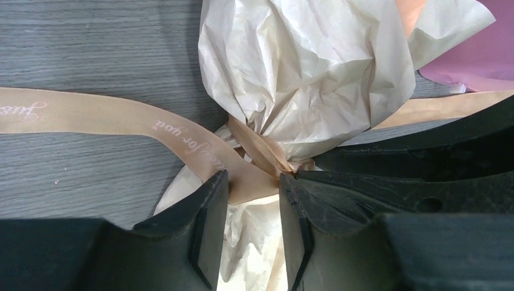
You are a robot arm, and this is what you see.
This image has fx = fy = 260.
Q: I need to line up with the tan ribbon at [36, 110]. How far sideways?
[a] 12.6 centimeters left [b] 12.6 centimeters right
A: a
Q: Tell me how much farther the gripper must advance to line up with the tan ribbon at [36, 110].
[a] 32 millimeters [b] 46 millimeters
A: a
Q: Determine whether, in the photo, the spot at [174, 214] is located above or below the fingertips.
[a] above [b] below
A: b
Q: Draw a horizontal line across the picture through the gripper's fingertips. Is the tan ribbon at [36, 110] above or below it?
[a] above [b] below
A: a
